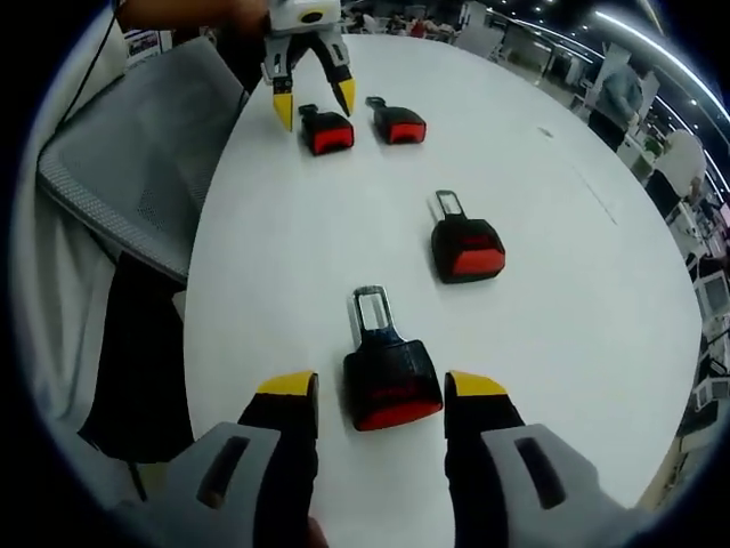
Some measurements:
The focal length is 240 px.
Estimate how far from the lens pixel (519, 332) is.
170 millimeters.
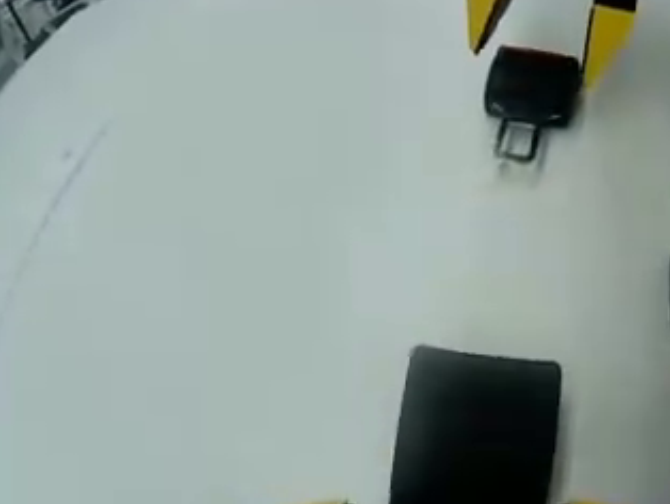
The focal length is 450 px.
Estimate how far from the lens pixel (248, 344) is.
193 millimeters.
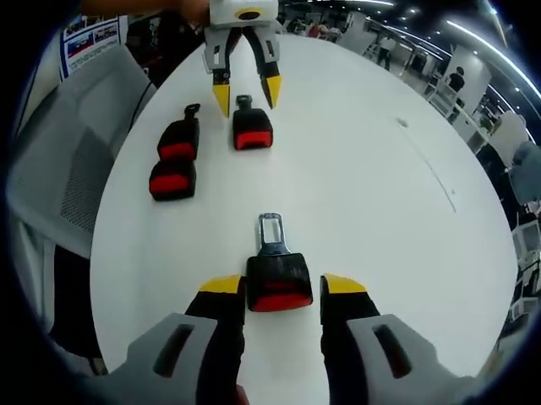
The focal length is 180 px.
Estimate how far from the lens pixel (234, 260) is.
159 millimeters.
